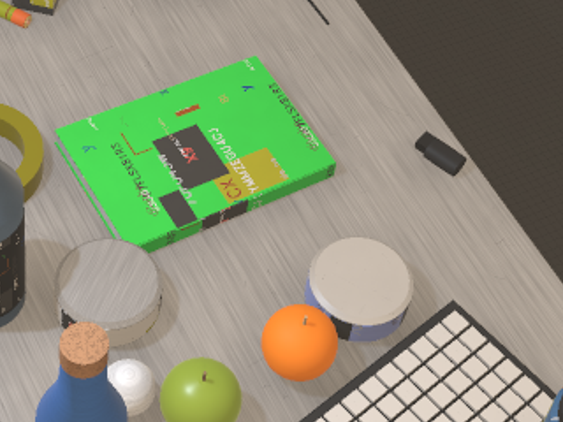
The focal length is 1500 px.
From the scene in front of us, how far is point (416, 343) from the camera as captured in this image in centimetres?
120.3

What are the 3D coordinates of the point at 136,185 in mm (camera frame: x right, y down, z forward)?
(-122, -21, 1260)

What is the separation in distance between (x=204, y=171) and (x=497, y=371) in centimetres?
29.5

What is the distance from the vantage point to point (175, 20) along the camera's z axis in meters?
1.40

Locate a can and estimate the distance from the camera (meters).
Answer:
[359, 287], 1.207 meters

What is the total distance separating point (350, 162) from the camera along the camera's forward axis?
1.32 metres

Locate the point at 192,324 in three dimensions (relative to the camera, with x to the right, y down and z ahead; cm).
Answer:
(-7.1, 9.0, 120.9)

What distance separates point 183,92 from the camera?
52.21 inches

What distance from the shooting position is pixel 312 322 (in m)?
1.16

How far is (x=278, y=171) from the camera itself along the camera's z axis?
1.29m

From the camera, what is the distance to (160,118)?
1305mm

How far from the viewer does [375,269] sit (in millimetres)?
1218
